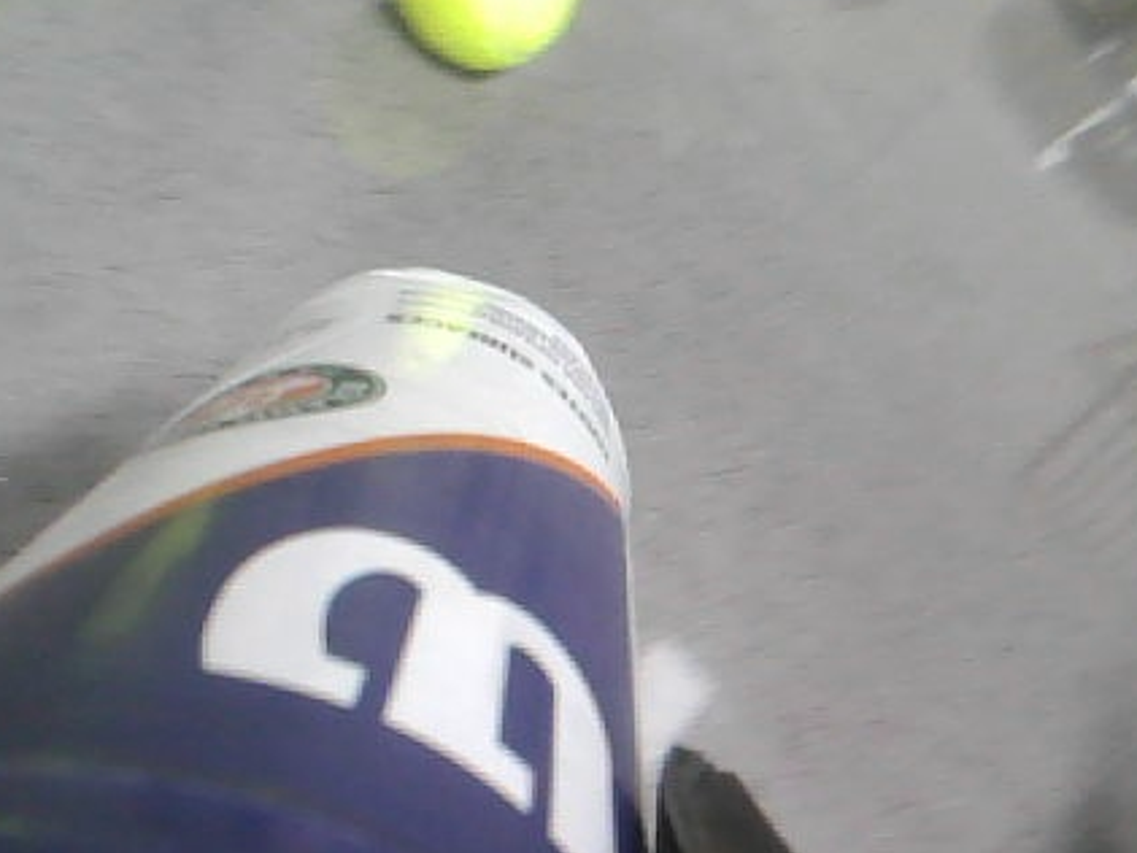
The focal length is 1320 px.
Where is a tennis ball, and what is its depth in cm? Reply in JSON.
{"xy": [484, 20], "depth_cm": 47.9}
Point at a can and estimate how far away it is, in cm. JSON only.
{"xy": [263, 770], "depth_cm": 8.5}
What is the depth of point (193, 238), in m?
0.39
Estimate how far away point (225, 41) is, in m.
0.44
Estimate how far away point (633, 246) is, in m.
0.53
